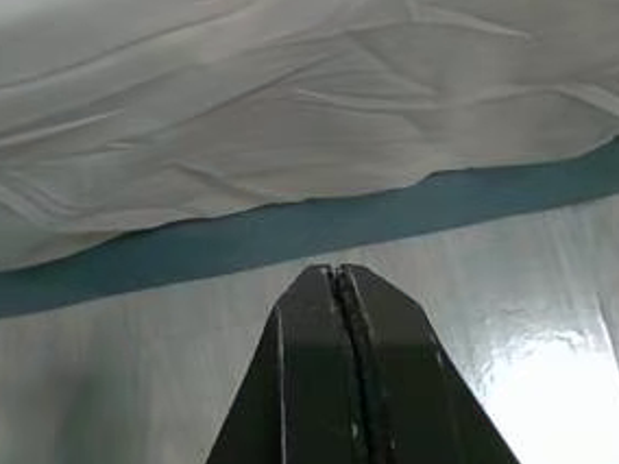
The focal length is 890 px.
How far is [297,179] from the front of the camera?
546mm

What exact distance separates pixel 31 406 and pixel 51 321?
7.7 cm

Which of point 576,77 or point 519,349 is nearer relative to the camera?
point 576,77

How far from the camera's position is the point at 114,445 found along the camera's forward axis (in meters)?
0.770

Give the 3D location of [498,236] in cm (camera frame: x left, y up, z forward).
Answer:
(-15.9, -0.3, 76.1)

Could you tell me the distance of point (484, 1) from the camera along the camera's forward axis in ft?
1.298

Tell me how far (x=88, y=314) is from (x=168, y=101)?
1.396ft

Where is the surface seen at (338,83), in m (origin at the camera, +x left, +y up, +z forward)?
(-0.014, 0.075, 0.438)

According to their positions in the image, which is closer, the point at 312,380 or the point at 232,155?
the point at 312,380

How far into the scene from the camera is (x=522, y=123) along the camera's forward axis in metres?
0.515

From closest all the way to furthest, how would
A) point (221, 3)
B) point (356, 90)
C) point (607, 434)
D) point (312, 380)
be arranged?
point (312, 380), point (221, 3), point (356, 90), point (607, 434)

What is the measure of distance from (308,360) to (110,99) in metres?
0.344

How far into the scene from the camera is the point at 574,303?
74.6 cm

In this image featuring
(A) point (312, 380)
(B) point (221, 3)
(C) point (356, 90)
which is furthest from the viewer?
(C) point (356, 90)

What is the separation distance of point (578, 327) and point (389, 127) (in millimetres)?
331

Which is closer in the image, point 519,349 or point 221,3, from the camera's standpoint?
point 221,3

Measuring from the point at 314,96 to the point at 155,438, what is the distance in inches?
16.99

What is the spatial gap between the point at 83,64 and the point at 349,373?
0.328m

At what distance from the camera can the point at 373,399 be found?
0.082 meters

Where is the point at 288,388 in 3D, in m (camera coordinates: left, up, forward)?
(0.002, -0.014, 0.082)

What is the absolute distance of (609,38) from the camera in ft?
1.436

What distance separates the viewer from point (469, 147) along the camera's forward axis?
54.4 cm

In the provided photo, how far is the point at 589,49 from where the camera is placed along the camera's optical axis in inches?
17.56
